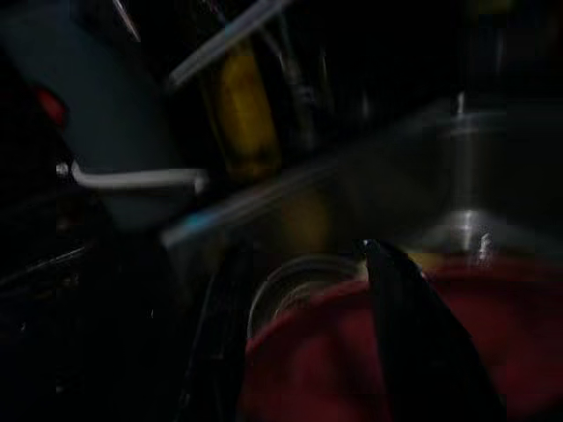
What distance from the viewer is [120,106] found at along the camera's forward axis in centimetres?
36.2

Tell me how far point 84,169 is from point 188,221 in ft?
0.411

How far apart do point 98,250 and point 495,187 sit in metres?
0.545

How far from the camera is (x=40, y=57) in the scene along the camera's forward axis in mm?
321

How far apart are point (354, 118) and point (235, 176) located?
198 mm

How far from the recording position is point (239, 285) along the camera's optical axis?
0.085 metres

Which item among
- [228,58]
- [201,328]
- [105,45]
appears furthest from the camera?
[228,58]

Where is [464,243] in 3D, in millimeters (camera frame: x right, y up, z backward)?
(259, -53, -510)

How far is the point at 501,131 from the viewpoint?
0.493 metres

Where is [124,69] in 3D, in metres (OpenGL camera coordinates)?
(-0.159, 0.139, -0.360)

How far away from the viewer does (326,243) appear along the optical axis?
0.496 m

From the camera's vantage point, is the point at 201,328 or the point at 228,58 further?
the point at 228,58

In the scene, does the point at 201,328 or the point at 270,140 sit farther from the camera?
the point at 270,140

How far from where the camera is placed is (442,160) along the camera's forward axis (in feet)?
1.758

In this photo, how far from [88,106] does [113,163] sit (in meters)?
0.059

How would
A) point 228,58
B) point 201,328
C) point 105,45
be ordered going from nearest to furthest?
point 201,328 < point 105,45 < point 228,58

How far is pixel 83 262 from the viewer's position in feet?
1.278

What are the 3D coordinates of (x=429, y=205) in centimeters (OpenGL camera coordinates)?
(23.0, 0.3, -56.1)

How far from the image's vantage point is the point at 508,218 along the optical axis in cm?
53.2

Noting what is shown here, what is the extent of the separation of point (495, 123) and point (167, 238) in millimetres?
461

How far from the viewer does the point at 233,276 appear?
3.39 inches

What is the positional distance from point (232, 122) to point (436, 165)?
30.9cm

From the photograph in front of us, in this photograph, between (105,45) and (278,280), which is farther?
(278,280)
